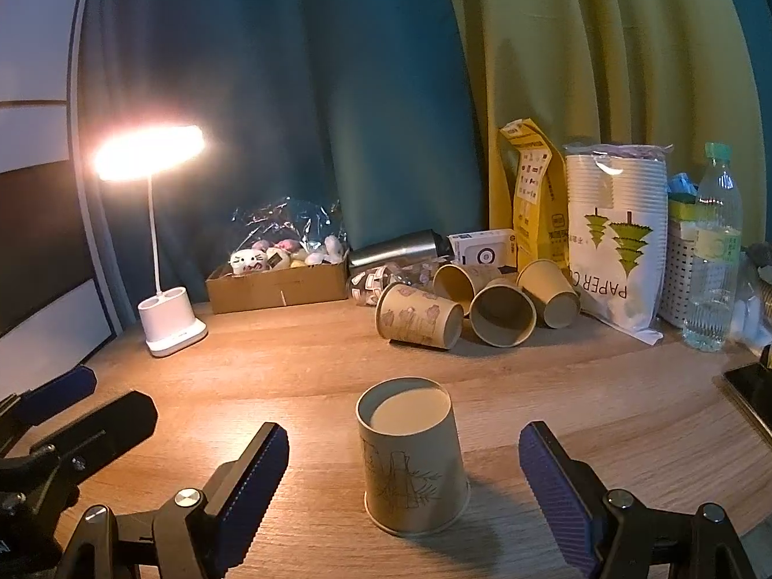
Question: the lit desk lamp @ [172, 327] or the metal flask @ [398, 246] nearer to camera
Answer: Pretty sure it's the lit desk lamp.

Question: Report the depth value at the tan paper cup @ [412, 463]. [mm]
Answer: Approximately 179 millimetres.

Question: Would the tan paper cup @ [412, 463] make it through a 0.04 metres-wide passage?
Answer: no

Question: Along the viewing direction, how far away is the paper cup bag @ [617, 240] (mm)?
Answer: Around 355 millimetres.

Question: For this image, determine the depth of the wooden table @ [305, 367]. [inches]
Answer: The wooden table @ [305, 367] sits about 15.9 inches away.

